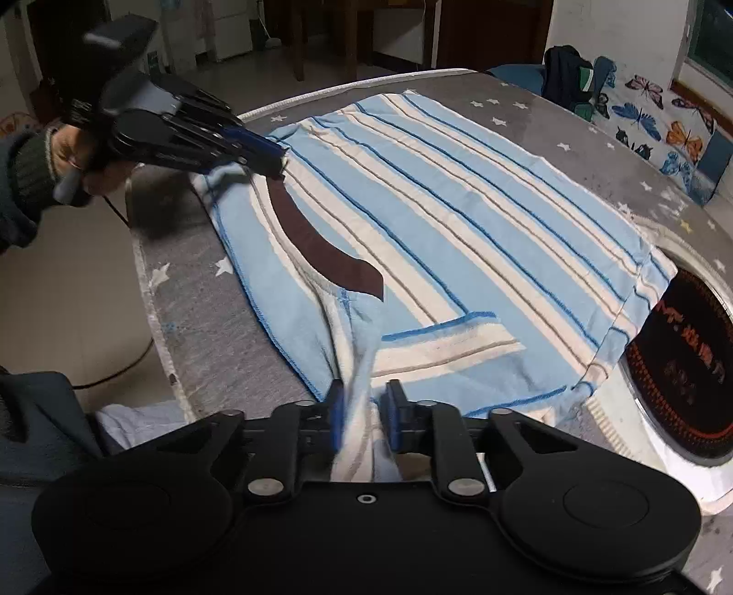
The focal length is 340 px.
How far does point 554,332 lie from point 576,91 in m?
1.379

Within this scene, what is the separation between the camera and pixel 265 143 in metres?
0.263

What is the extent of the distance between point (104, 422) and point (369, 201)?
35.4 cm

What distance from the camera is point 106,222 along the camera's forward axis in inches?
55.11

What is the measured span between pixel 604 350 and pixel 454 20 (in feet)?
8.896

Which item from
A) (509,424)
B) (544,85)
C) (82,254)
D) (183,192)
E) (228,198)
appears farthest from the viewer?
(82,254)

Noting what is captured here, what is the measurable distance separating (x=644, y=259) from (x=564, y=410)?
22.1 cm

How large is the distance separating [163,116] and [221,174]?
111 millimetres

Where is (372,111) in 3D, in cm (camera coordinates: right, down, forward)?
(0.6, -25.9, 40.5)

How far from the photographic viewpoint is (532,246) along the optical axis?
0.268 meters

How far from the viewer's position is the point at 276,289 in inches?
8.55

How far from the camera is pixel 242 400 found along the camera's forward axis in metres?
0.195

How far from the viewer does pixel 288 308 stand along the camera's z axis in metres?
0.203

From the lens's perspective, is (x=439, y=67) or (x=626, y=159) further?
(x=439, y=67)

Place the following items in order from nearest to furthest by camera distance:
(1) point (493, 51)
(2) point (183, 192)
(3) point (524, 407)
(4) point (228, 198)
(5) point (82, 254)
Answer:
(3) point (524, 407), (4) point (228, 198), (2) point (183, 192), (5) point (82, 254), (1) point (493, 51)

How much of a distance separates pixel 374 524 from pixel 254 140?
28.9 centimetres

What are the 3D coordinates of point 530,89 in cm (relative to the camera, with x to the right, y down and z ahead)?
(65.1, -87.0, 106.4)

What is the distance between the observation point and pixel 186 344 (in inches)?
8.56

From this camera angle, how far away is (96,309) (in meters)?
1.083

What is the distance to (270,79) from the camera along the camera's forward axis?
2.456 m

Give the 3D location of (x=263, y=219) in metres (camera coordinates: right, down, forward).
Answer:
(-0.087, -0.071, 0.269)

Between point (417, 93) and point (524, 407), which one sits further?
point (417, 93)

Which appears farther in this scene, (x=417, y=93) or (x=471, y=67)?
(x=471, y=67)
